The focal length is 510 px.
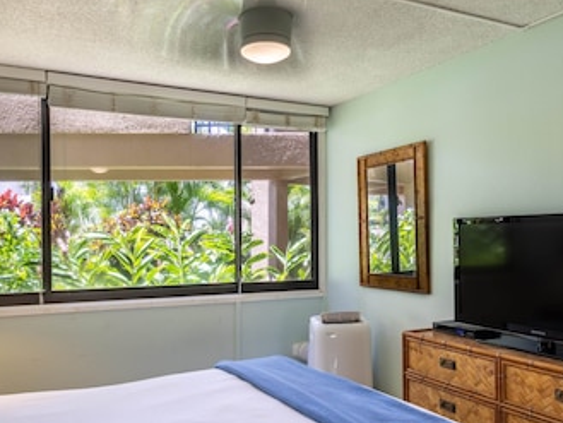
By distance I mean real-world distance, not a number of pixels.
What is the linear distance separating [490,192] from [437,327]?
2.83ft

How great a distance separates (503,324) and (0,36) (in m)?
3.16

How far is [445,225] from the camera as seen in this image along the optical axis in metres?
3.48

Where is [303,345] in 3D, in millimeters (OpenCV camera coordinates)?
(169, 1099, 4183)

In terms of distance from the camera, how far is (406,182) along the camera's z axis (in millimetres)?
3782

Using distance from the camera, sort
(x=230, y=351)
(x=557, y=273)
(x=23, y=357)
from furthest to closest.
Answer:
(x=230, y=351), (x=23, y=357), (x=557, y=273)

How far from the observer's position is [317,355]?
366 centimetres

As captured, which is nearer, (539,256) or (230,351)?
(539,256)

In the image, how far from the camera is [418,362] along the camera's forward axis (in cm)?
302

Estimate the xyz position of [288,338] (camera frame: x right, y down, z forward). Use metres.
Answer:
(0.05, 1.09, 4.36)

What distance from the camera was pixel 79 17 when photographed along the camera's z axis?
2.61 meters

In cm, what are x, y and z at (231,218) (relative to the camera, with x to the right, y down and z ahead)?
(-43, 6, 429)

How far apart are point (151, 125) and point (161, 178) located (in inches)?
16.5

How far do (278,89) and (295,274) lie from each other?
1.59m

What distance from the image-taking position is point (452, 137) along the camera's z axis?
3.47 metres

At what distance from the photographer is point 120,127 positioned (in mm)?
3844

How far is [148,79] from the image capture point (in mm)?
3646

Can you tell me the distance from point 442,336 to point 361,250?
1.26 m

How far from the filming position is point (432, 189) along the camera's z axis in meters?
3.60

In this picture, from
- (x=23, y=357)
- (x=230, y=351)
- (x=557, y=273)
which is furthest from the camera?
(x=230, y=351)

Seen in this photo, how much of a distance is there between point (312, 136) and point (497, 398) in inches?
109

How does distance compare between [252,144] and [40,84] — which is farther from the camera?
[252,144]

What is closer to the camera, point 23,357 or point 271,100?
point 23,357
